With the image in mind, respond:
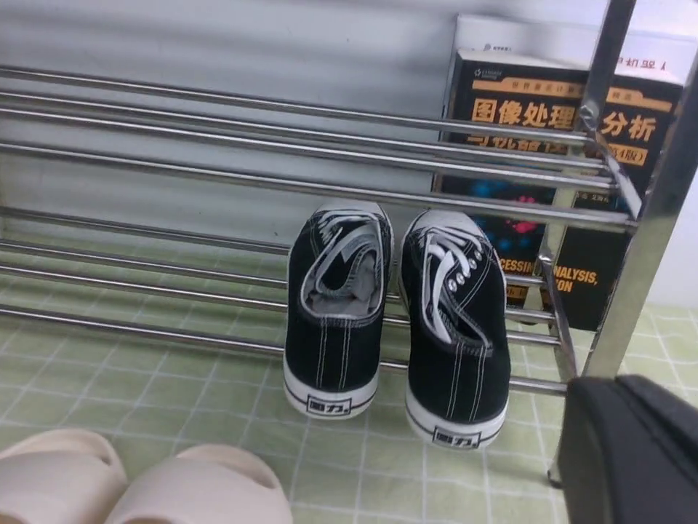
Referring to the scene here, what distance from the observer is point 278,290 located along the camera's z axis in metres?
0.73

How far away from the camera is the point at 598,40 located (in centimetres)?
55.9

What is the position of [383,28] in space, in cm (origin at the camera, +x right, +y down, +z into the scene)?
(3.4, -22.7, 64.7)

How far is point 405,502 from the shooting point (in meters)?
0.49

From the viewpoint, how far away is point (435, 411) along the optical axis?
0.45 metres

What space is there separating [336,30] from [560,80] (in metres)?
0.23

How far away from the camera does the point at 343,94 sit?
0.69 metres

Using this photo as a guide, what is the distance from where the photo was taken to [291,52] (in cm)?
67.4

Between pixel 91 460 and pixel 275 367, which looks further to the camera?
pixel 275 367

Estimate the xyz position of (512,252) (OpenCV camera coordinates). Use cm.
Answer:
(16.1, -0.9, 65.0)

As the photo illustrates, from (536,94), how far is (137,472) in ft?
1.48

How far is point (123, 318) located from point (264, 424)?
0.736 feet

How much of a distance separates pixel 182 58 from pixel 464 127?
0.31 meters

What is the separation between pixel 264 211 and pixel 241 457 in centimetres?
35.9

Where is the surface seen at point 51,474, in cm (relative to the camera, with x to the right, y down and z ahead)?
(-18.0, 12.9, 39.9)

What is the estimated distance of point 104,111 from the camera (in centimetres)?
56.7

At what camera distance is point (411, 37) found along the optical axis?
647 millimetres

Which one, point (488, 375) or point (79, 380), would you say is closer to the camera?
point (488, 375)

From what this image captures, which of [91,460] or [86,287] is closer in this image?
[91,460]

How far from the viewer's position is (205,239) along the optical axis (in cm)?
75.3

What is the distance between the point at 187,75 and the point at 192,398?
34.1cm
